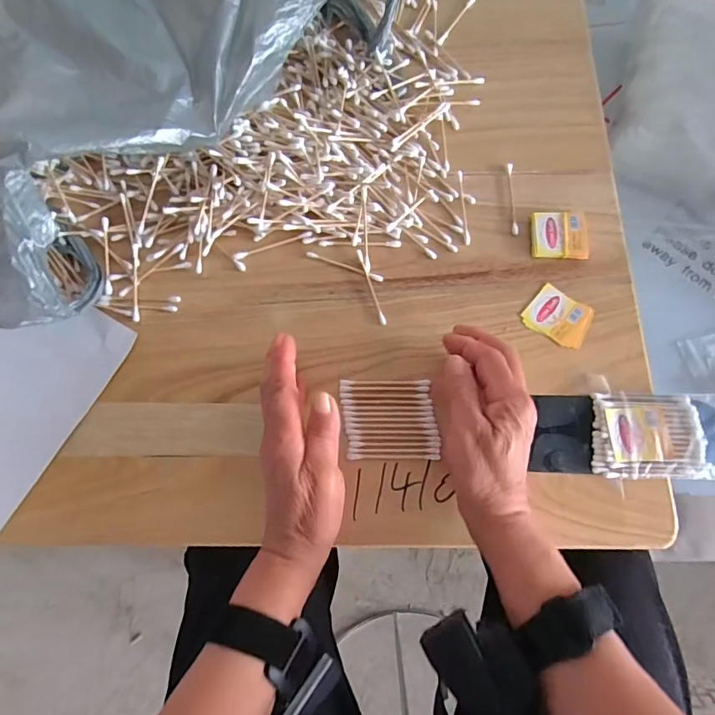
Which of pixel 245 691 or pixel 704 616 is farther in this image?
pixel 704 616

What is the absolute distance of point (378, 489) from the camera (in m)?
0.36

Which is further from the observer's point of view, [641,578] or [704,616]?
[704,616]

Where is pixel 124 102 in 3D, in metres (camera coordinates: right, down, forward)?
(-0.183, -0.200, 0.372)

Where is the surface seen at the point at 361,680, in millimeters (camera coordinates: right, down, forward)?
(6, 518, 761)

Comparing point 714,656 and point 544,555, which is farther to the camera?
point 714,656

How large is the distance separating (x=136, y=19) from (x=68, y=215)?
0.578 ft

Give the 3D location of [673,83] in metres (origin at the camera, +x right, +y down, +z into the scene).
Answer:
(0.300, -0.261, 0.451)

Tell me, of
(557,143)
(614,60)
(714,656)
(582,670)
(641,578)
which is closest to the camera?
(582,670)

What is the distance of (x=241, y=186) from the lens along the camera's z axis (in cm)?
41.7

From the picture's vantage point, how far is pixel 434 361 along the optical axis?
1.263 ft

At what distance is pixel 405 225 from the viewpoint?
41.8cm

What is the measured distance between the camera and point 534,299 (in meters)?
0.40

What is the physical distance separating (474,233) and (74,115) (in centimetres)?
32.7

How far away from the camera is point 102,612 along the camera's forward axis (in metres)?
0.81

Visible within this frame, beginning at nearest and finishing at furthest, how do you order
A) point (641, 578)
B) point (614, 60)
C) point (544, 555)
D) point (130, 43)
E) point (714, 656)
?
point (544, 555) < point (641, 578) < point (130, 43) < point (614, 60) < point (714, 656)

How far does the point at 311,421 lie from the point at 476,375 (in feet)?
0.39

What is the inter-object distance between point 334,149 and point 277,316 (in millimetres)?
160

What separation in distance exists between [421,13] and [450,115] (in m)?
0.13

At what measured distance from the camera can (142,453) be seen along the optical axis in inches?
14.72

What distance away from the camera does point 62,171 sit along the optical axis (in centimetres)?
44.7

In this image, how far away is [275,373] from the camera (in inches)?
13.03

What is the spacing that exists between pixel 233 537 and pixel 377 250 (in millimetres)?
263
